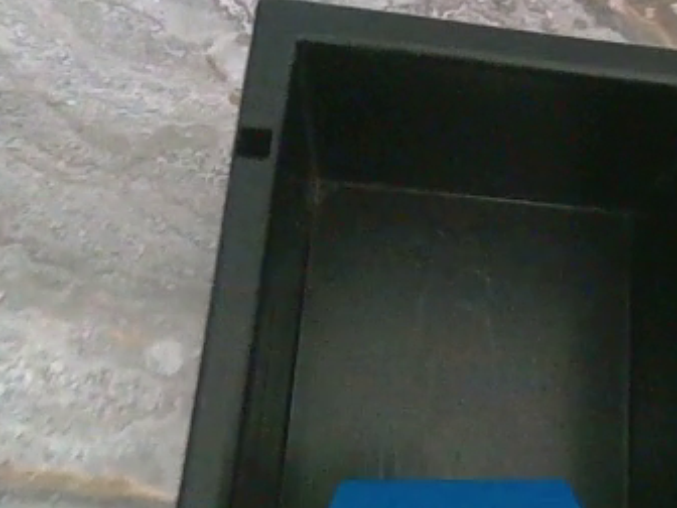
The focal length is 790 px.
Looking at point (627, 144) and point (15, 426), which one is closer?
point (627, 144)

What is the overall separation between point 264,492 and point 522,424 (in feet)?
0.25

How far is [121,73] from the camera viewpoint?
259 millimetres

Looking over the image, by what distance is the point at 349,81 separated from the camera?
0.606 ft

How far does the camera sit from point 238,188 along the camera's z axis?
16.5 cm

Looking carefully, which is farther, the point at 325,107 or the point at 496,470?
the point at 496,470

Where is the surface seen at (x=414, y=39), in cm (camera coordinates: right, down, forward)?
(1.7, -4.6, 17.2)

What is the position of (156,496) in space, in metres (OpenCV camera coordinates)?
(-0.049, 0.066, 0.222)

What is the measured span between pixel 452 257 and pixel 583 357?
49mm

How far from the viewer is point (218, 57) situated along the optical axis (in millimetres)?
260

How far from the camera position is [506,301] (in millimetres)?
233

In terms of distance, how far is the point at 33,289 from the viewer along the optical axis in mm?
239

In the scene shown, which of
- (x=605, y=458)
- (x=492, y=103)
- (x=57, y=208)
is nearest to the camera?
(x=492, y=103)

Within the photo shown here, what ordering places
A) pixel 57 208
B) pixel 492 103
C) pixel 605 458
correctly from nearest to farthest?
pixel 492 103 < pixel 605 458 < pixel 57 208

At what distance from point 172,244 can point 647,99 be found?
141mm

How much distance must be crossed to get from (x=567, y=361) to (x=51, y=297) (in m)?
0.15

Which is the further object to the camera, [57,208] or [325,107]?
[57,208]

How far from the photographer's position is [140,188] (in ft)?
0.81

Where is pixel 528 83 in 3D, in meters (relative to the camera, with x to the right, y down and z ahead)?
(0.043, -0.039, 0.176)

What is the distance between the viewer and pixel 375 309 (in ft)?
0.76

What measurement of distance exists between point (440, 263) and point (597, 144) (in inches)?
2.40

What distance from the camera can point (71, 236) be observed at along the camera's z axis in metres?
0.24

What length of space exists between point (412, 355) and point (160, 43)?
0.13 m
